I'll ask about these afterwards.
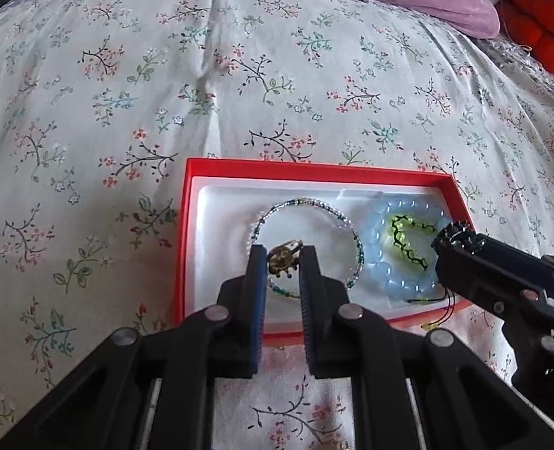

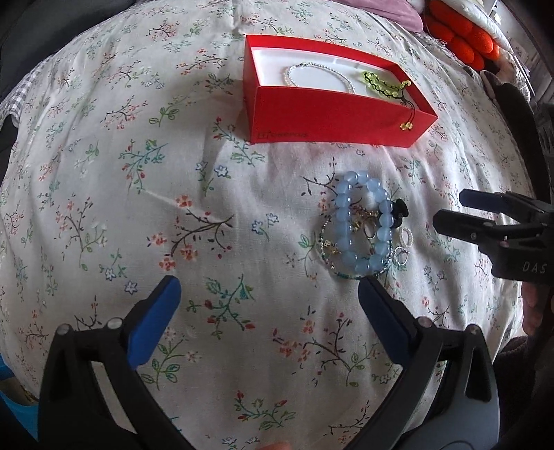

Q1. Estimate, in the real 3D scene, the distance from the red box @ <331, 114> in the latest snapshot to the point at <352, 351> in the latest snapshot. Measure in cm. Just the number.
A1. 17

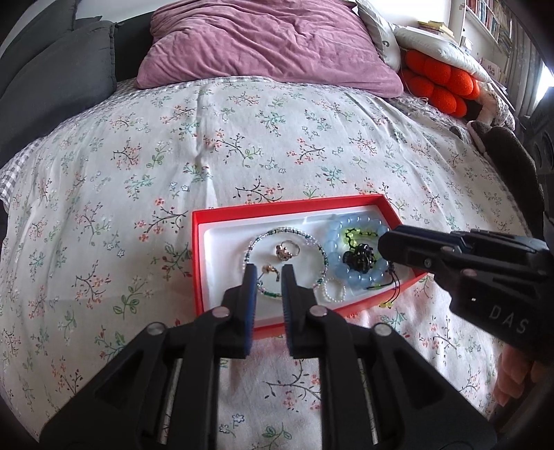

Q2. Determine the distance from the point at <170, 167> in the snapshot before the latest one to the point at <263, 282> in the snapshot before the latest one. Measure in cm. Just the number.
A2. 10

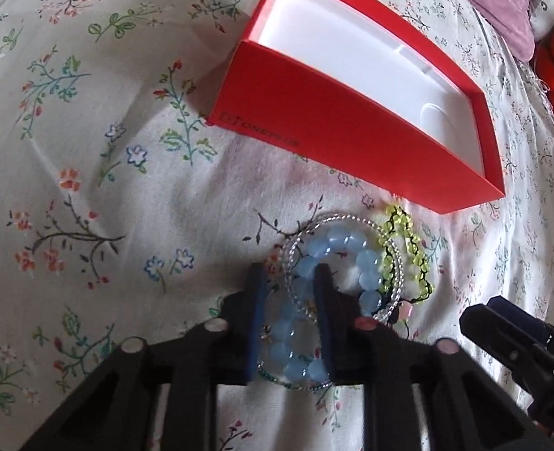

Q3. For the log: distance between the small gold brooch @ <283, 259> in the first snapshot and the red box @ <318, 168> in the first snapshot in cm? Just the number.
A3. 6

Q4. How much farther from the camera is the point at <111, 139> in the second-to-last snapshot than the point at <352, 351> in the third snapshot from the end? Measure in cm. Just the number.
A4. 14

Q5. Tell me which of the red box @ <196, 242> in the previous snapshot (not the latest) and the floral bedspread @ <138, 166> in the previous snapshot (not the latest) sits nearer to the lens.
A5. red box

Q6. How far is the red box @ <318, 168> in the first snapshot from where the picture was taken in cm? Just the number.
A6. 17

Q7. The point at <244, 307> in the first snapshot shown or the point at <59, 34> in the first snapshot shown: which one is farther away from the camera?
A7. point at <59, 34> in the first snapshot shown

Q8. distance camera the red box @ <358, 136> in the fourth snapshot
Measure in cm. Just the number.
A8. 11

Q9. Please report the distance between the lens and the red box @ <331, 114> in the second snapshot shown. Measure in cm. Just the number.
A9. 14

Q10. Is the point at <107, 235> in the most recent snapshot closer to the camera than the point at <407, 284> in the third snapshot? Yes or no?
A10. Yes

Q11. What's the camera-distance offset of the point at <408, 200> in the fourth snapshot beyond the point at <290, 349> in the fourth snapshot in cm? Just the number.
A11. 4

